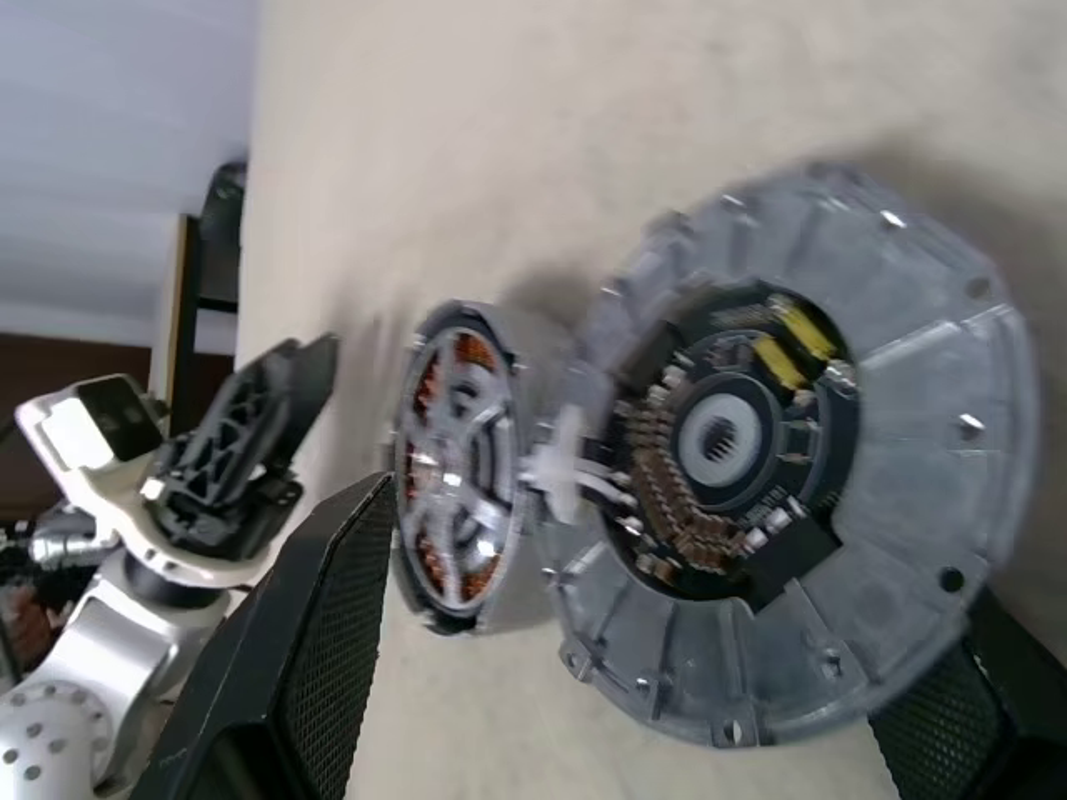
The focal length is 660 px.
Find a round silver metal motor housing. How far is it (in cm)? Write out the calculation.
Location: (484, 370)
Edges: (449, 632), (490, 307)
Apparent span = √((490 - 449)² + (632 - 307)²) = 328 px
Real span ≈ 7.5 cm
Depth = focal length · real span / apparent span = 660 · 7.5 / 328 = 15.1 cm
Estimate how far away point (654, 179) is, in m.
0.144
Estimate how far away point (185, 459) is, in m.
0.248
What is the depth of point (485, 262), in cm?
20.5
